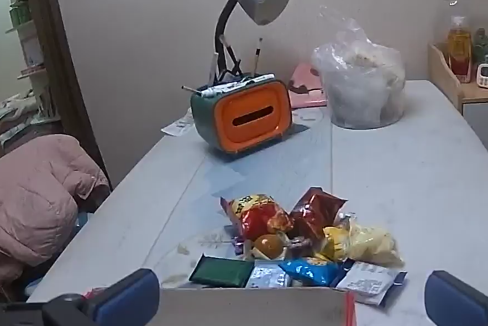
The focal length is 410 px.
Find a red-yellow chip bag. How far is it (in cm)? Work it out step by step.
Position in the image: (254, 216)
Edge pixels: (231, 220), (286, 214)
Size in pixels = √((286 - 231)² + (220 - 214)²) = 55 px
Actual size ≈ 8.2 cm
Depth = focal length · actual size / size in pixels = 410 · 8.2 / 55 = 61.1 cm
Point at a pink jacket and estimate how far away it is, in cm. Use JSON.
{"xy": [18, 208], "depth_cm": 102.8}
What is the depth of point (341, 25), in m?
0.992
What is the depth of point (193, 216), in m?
0.718
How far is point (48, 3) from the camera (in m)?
2.380
